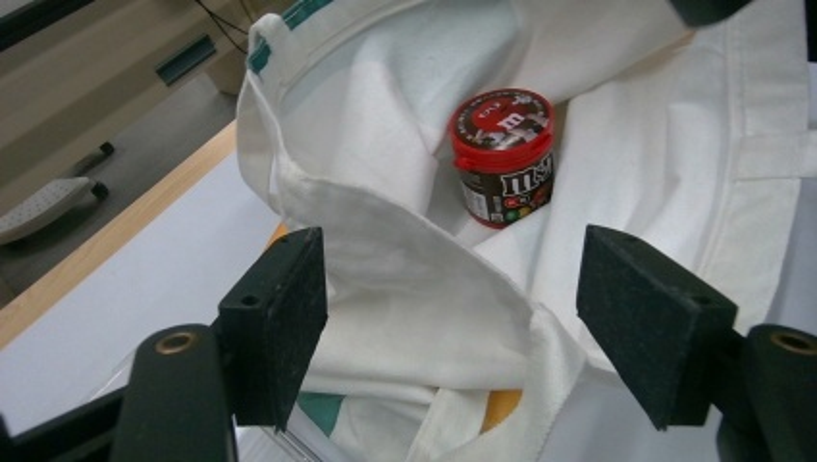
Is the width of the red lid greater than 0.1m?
Nope

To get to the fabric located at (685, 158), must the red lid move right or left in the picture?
Right

